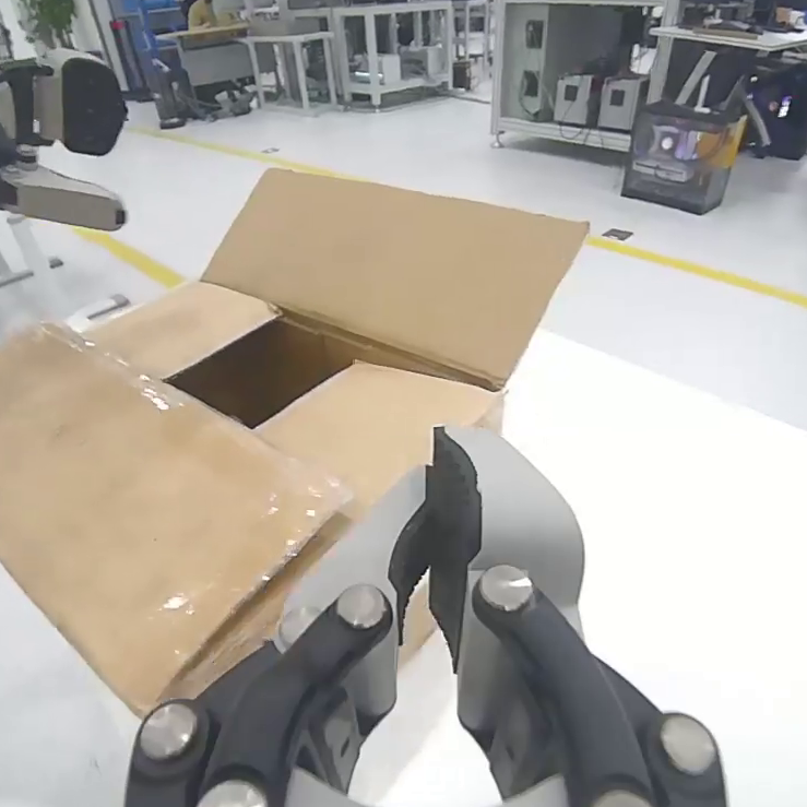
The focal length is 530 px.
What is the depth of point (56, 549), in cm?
23.5
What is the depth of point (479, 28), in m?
4.95
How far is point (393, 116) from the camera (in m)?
4.34
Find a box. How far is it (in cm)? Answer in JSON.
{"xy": [159, 470], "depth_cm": 25.8}
